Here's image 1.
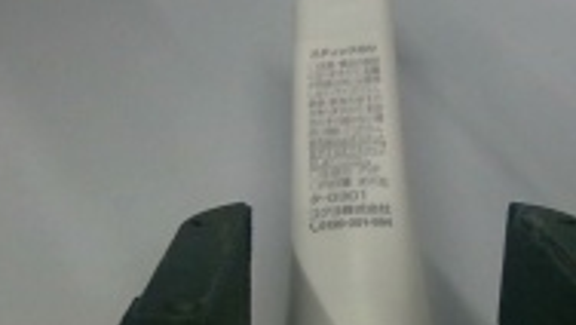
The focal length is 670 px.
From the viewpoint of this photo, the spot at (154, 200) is 14.0 cm away.
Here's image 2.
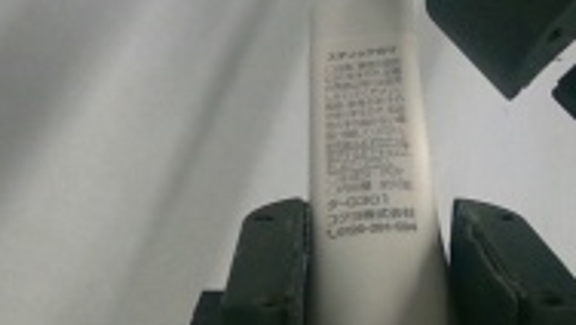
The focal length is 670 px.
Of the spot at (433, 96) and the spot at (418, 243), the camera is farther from the spot at (433, 96).
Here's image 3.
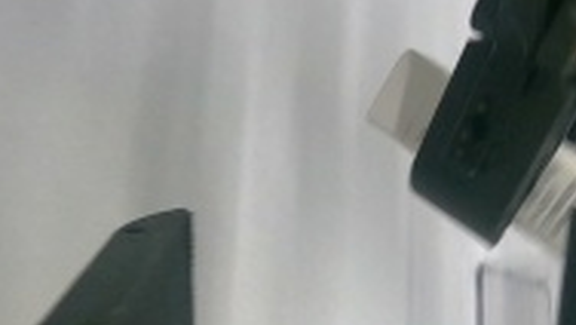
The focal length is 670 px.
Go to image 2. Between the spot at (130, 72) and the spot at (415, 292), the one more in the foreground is the spot at (415, 292).
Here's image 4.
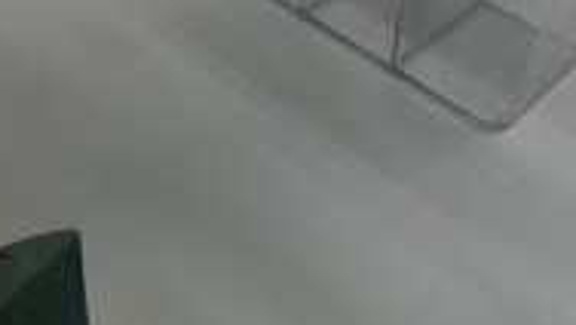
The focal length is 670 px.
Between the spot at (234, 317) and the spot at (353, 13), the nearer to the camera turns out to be the spot at (234, 317).
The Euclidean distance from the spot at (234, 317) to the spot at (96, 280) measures 3.8 cm.
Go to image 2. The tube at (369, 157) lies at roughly 8.9 cm from the camera.
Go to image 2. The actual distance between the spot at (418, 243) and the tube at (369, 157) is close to 1.4 cm.
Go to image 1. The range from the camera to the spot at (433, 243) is 12.7 cm.
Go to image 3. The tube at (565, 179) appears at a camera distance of 13.5 cm.
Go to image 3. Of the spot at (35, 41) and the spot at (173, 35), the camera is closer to the spot at (35, 41).
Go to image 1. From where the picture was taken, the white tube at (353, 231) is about 10.8 cm away.
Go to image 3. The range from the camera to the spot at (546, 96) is 11.6 cm.
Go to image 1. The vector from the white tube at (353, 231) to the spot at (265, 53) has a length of 6.2 cm.
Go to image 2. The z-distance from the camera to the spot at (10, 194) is 14.4 cm.
